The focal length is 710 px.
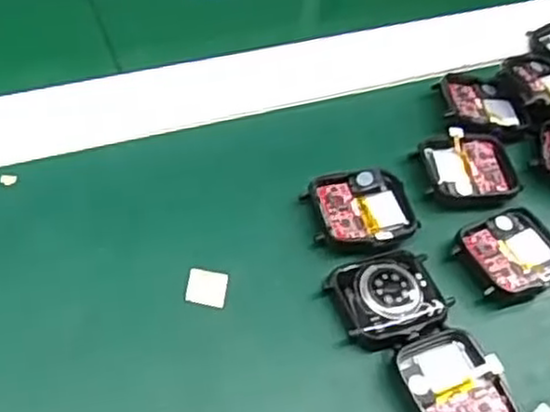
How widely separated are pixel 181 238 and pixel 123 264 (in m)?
0.03

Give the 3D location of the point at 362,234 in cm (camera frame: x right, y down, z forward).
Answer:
(3.7, 1.2, 30.7)

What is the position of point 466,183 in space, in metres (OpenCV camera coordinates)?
(0.088, -0.010, 0.332)

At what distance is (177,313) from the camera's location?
0.28m

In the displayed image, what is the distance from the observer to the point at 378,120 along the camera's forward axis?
1.171 feet

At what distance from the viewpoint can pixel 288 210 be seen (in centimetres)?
31.4

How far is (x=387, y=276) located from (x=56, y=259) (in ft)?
0.45

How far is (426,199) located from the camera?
0.33 meters

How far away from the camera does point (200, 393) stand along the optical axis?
0.26m

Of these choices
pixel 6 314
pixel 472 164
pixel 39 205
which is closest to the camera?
pixel 6 314

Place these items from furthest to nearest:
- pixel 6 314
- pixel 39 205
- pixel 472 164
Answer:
pixel 472 164
pixel 39 205
pixel 6 314

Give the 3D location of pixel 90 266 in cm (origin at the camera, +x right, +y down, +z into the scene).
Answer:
(-7.6, 2.5, 28.7)

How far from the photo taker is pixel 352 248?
0.31 meters

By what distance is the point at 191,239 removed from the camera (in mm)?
299

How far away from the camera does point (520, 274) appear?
0.31 m

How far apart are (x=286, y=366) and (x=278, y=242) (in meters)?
0.06

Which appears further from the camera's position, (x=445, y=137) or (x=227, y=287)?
(x=445, y=137)

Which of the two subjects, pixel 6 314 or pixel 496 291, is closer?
pixel 6 314

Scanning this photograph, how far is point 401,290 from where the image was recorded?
290mm

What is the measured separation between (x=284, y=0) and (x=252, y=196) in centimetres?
70.6

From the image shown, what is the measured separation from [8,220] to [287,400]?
13.6cm

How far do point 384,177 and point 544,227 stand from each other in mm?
73

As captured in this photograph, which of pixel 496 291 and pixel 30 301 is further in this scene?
pixel 496 291
